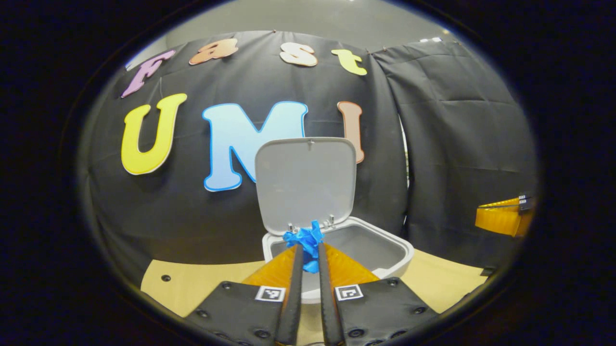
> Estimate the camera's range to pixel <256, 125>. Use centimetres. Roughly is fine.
48cm
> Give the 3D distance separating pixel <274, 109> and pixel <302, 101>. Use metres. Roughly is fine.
0.13m
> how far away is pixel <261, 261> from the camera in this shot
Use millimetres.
517mm
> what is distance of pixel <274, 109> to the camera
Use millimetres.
490mm
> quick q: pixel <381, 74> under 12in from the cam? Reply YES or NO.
NO
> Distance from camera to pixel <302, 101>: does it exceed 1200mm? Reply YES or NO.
NO
